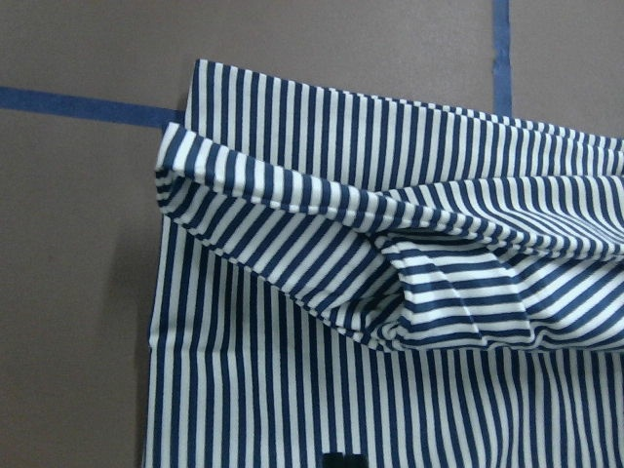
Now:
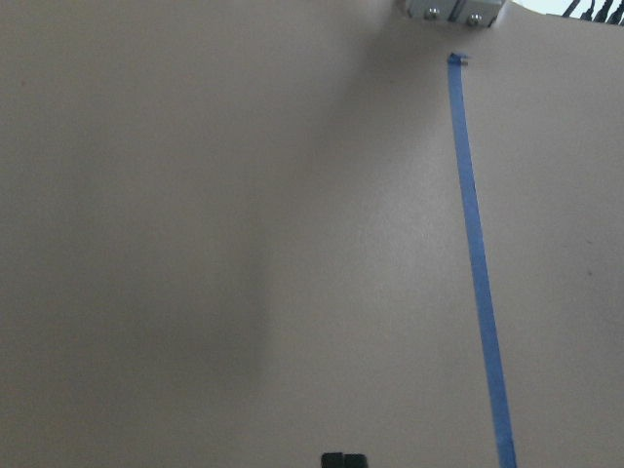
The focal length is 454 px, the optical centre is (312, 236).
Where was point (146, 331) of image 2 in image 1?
out of view
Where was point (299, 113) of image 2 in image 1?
out of view
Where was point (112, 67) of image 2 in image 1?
out of view
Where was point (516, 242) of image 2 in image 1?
out of view
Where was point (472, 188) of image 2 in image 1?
out of view
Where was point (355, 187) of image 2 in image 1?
out of view
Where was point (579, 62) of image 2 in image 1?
out of view
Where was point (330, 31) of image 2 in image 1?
out of view
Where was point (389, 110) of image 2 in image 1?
out of view
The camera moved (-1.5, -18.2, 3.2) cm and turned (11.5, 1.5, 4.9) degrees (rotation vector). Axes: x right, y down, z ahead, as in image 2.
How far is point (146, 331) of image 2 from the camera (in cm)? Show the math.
Same point in image 1: out of view, so can't triangulate
Depth ~ 23.0 cm
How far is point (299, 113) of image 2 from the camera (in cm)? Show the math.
Same point in image 1: out of view, so can't triangulate
Depth ~ 29.4 cm
